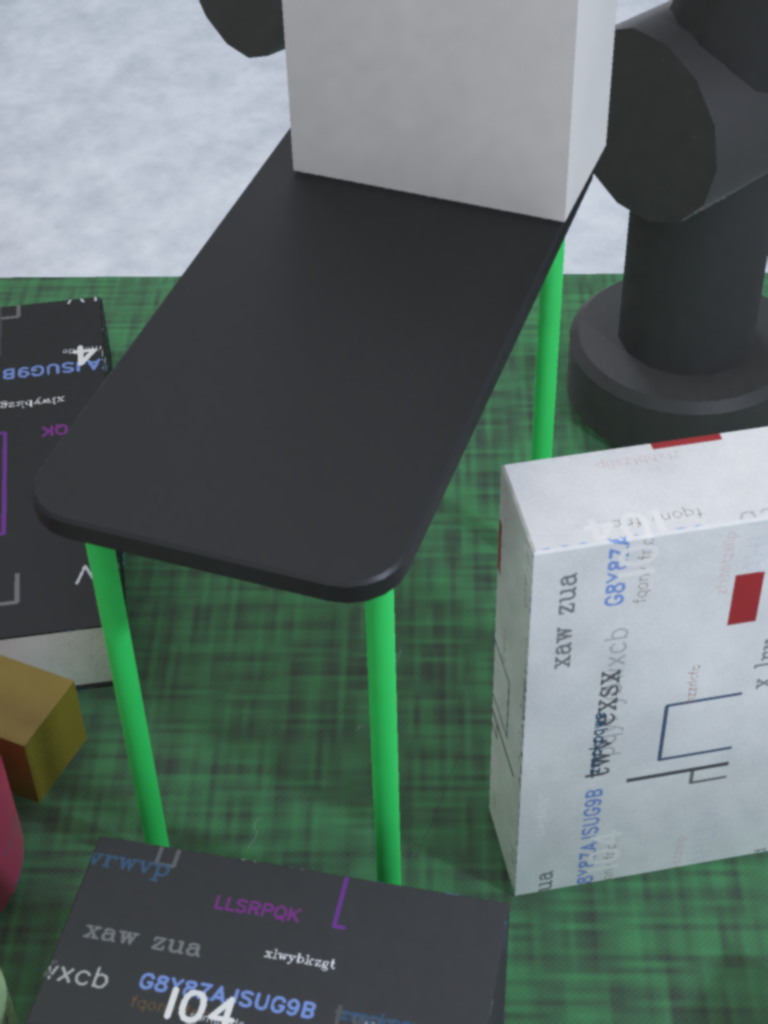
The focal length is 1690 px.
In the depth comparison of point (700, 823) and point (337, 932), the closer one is point (337, 932).
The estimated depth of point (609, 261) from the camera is 225 cm.
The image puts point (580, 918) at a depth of 58 cm.
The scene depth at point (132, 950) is 49 cm.
